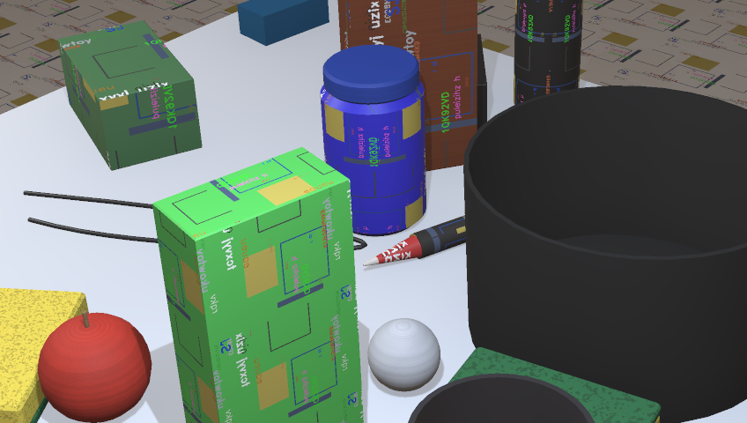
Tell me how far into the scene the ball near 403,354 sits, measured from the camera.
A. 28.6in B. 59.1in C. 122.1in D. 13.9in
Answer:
A. 28.6in
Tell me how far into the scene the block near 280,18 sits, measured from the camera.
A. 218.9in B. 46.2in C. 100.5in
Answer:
B. 46.2in
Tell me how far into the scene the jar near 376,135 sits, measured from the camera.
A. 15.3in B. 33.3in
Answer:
B. 33.3in
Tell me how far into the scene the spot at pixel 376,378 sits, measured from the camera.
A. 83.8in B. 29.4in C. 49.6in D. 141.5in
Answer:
B. 29.4in
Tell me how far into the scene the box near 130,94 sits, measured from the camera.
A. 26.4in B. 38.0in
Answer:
B. 38.0in
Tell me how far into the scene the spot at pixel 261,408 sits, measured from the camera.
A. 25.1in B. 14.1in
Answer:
A. 25.1in
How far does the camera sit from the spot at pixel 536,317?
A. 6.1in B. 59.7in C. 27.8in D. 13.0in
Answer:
C. 27.8in
